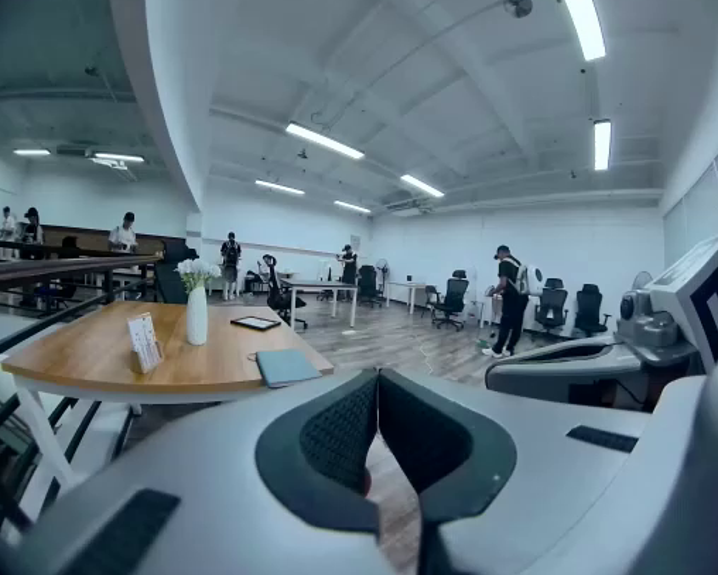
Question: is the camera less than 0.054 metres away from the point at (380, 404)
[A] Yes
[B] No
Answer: B

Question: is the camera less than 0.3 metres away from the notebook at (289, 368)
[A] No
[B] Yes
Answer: A

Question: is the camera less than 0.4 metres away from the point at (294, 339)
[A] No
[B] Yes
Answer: A

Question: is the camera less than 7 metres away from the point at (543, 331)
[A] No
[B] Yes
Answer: B

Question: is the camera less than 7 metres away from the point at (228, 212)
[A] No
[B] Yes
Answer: B

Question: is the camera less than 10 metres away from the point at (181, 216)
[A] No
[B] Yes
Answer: B

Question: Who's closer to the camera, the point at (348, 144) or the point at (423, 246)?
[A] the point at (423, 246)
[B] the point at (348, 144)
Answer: B

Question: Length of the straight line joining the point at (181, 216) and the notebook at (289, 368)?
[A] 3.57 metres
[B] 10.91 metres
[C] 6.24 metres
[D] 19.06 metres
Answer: C

